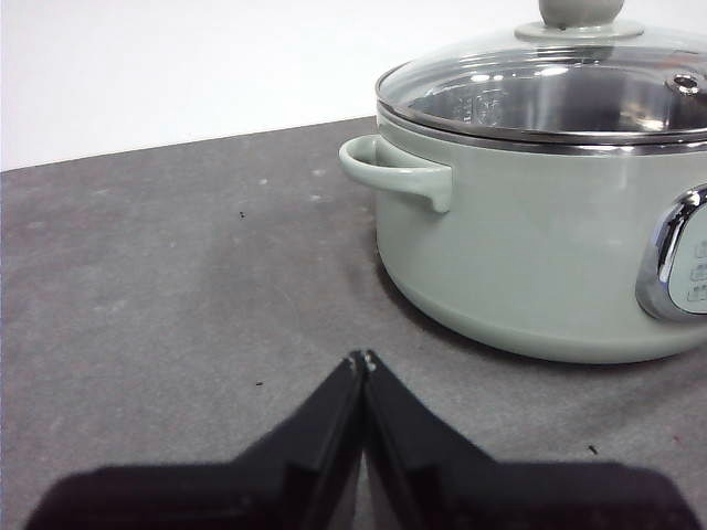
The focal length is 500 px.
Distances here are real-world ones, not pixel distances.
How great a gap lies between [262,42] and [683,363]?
0.640m

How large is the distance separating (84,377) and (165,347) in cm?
4.9

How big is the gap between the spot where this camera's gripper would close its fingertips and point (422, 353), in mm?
184

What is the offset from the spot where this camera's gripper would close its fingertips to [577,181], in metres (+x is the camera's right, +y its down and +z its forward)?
(0.093, -0.063, 0.085)

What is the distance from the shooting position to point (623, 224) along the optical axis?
222mm

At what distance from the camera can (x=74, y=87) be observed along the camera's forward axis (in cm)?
67.0

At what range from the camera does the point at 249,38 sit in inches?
27.31

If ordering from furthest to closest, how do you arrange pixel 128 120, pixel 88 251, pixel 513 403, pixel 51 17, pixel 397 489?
pixel 128 120, pixel 51 17, pixel 88 251, pixel 513 403, pixel 397 489

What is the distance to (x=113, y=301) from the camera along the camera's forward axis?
387 millimetres

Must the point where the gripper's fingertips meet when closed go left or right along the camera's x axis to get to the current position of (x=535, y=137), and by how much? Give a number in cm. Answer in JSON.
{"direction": "right", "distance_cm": 7.5}

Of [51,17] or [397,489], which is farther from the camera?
[51,17]

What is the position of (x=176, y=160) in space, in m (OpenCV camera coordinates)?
(-0.247, -0.140, 0.671)

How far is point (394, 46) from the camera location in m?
0.749

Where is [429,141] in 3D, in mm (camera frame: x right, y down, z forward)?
(34, -62, 251)

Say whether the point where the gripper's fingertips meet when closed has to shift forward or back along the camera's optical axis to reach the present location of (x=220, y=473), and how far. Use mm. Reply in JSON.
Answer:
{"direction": "back", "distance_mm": 76}

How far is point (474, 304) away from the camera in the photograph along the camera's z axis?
0.274 m

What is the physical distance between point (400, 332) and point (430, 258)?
0.068 meters

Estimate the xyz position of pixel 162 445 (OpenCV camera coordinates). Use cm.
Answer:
(-10.5, 9.5, 26.6)

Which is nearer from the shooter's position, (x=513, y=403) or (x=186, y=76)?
(x=513, y=403)

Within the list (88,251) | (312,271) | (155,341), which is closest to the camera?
(155,341)

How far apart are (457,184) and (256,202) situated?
0.326m

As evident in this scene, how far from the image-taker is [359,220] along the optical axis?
1.551ft

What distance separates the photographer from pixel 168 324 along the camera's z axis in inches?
14.06

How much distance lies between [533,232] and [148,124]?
646 mm

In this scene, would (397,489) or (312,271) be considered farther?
(312,271)

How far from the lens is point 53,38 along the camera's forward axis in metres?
0.635

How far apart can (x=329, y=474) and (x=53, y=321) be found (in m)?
0.363
